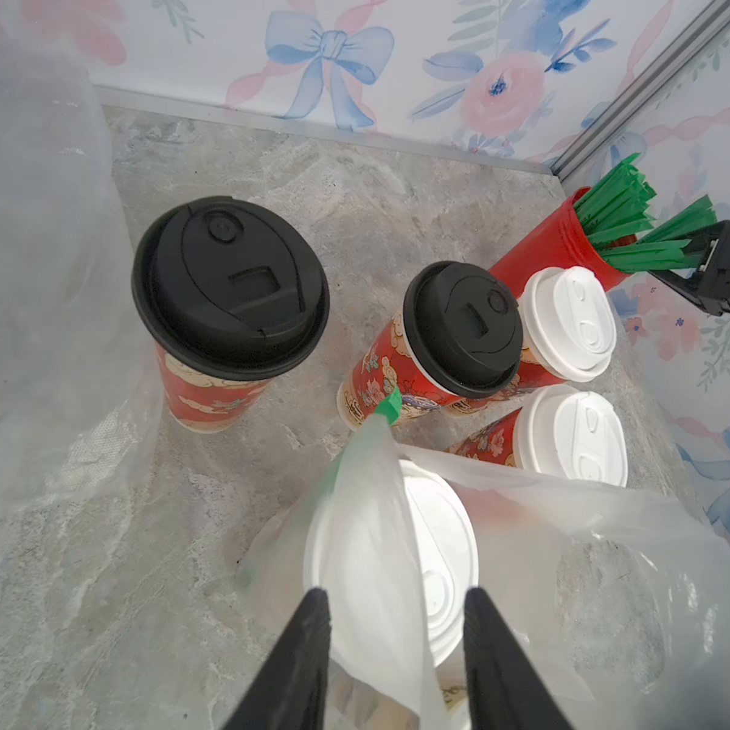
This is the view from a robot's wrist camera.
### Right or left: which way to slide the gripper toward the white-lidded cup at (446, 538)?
Right.

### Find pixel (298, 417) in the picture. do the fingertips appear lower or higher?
Lower.

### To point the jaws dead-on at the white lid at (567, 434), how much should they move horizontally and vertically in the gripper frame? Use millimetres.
102 millimetres right; 59 millimetres down.

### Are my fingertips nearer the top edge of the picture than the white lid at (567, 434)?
No.

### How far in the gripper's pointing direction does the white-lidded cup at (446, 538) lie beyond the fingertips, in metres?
0.08 metres.

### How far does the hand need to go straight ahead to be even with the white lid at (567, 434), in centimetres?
15 centimetres.

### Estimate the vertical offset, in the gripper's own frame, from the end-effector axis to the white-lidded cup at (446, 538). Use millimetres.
67 millimetres down.

